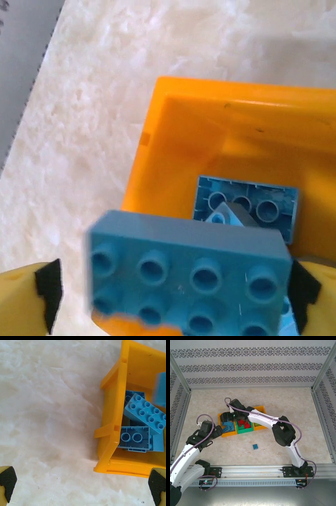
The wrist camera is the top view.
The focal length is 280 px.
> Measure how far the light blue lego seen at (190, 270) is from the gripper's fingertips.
1.2 cm.
